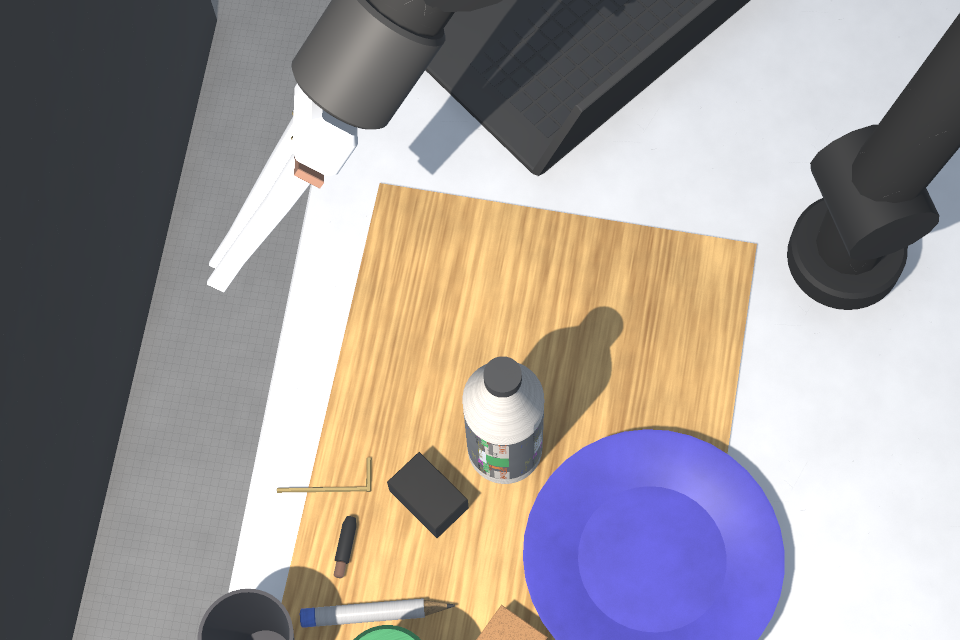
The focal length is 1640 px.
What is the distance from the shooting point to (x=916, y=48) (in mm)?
1609

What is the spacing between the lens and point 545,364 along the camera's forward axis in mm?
1496

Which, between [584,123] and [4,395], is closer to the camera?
[584,123]

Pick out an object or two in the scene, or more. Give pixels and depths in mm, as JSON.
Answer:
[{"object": "box", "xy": [428, 494], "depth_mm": 1422}, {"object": "plug", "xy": [344, 546], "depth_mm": 1426}]

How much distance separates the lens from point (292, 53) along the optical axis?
8.064 feet

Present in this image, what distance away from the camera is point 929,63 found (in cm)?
122.7

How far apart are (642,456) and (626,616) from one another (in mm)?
141

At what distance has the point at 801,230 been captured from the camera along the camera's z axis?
1.503 m

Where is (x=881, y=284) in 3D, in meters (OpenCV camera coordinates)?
(0.363, -0.032, 1.482)

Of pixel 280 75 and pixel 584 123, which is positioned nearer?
pixel 584 123

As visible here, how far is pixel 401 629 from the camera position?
4.276 feet

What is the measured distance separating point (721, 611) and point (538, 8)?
2.022 feet

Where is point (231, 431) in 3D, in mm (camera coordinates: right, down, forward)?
(-340, 153, 2245)

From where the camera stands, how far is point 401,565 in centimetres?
143.2

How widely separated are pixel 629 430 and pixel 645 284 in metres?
0.143

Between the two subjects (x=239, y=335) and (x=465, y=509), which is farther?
(x=239, y=335)

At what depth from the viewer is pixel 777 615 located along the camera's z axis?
1.411 metres

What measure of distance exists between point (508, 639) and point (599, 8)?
63.1 cm
